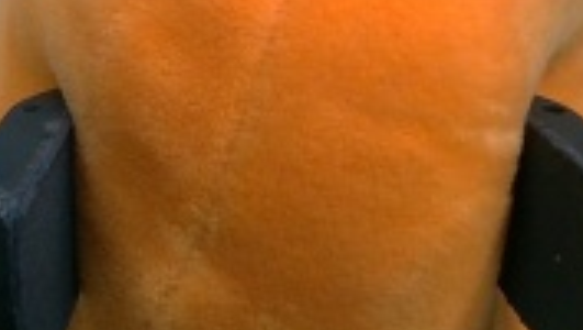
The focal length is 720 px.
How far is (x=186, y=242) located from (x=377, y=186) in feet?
0.069

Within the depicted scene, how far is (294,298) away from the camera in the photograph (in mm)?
77

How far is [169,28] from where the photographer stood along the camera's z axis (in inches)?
2.91

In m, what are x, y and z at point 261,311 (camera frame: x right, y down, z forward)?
(-0.003, 0.015, 0.077)

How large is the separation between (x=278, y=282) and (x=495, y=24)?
0.036m

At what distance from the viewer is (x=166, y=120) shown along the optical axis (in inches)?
2.94

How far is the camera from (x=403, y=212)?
3.05 inches

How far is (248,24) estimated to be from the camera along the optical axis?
0.073 m

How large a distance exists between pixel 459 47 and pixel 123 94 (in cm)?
3.6

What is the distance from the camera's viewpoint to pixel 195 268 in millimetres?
76

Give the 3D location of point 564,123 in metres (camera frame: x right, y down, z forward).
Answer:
(0.031, -0.005, 0.086)

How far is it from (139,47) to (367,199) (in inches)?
1.13

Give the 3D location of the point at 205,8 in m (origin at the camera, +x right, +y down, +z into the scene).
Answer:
(-0.009, -0.016, 0.073)

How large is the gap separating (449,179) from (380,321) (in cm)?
1.7

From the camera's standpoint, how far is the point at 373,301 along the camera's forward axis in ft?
0.256

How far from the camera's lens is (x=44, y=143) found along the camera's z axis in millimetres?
74

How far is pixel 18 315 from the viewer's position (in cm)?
6.6
